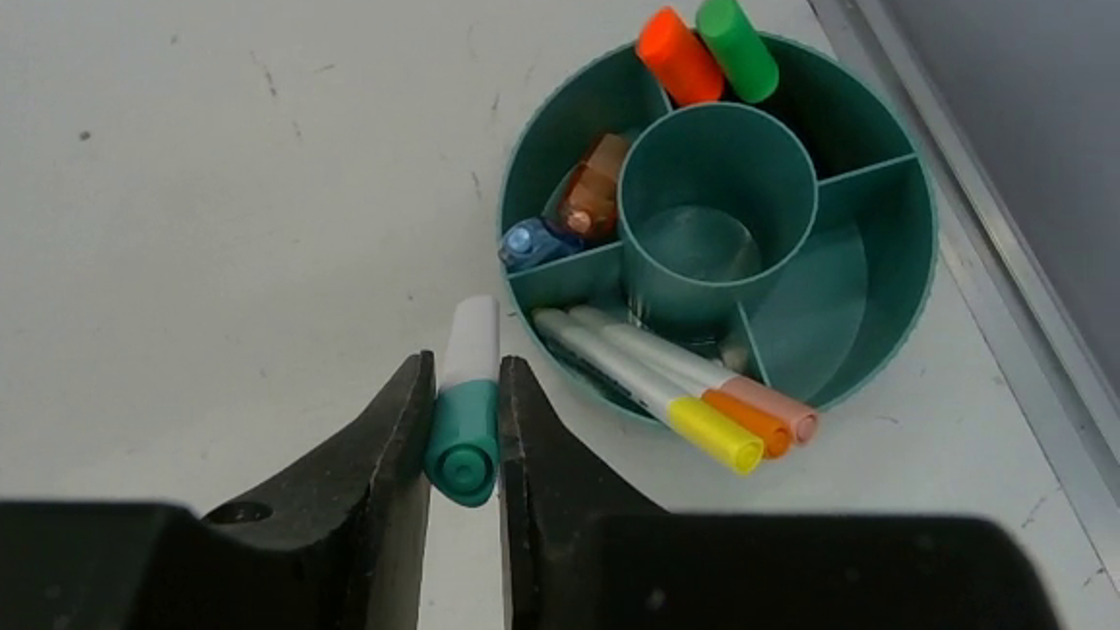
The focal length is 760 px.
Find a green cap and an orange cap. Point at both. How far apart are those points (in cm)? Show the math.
Green cap: pixel (725, 30), depth ≈ 25.0 cm
Orange cap: pixel (675, 53), depth ≈ 25.9 cm
Gap in the image plane ≈ 1.5 cm
Depth gap = 25.9 - 25.0 = 0.9 cm
Straight-line distance = √(gap in the image plane² + depth gap²) = √(1.5² + 0.9²) = 1.7 cm
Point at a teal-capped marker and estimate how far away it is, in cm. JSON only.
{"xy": [464, 450], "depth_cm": 11.9}
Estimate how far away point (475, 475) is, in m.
0.119
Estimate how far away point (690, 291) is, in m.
0.239
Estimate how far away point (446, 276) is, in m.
0.372
